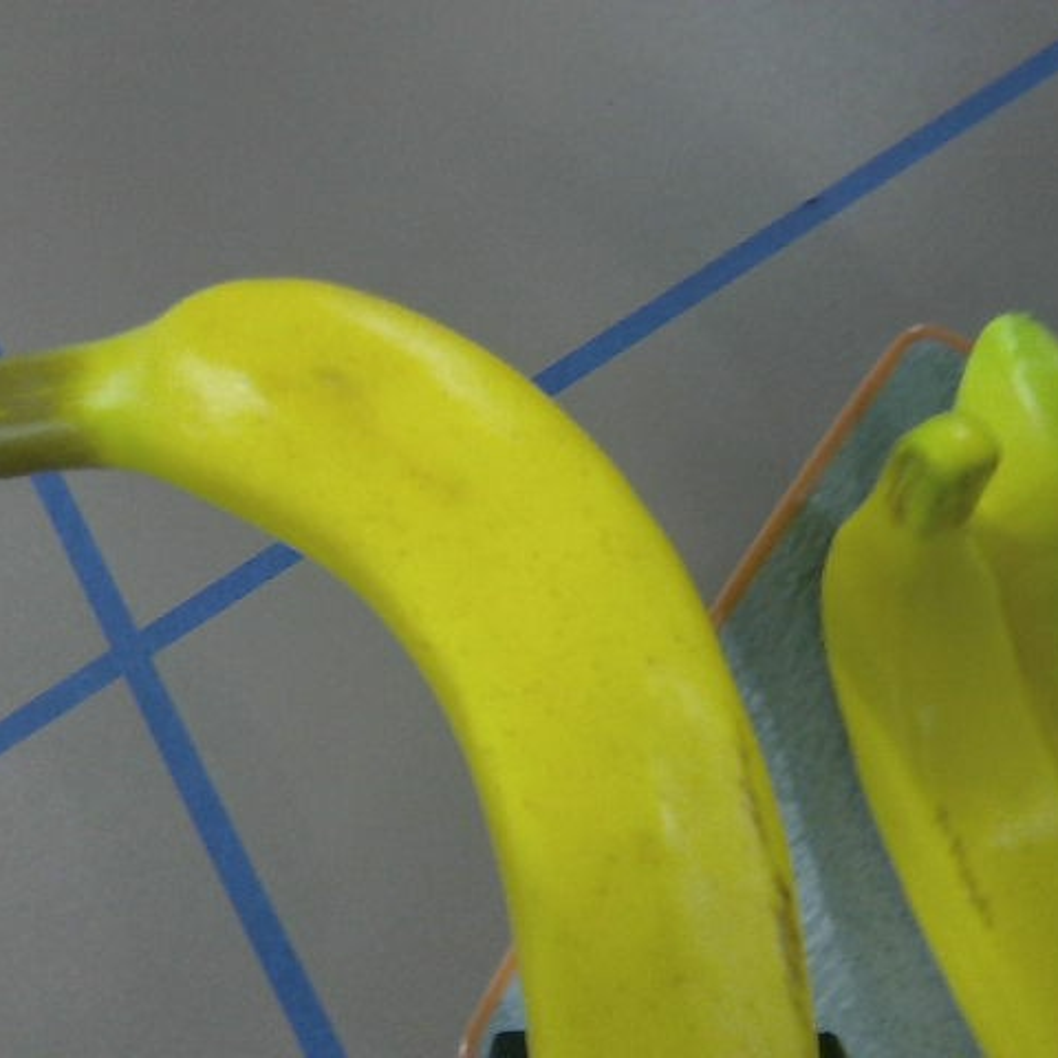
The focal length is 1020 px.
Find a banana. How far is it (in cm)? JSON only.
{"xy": [309, 406], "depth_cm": 13.2}
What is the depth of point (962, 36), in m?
0.356
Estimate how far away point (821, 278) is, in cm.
33.2
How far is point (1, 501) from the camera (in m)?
0.349
